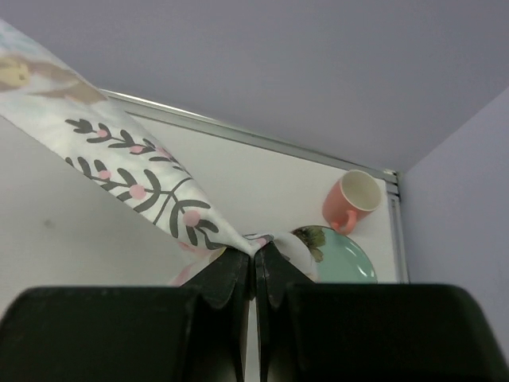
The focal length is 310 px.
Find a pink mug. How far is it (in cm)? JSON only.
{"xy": [363, 187], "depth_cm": 57.8}
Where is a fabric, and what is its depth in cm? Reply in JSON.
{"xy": [46, 99], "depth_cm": 14.5}
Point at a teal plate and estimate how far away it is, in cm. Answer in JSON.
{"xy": [342, 260], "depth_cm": 57.9}
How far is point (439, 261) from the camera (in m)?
0.58
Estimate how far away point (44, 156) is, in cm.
54.4
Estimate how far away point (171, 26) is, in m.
0.50
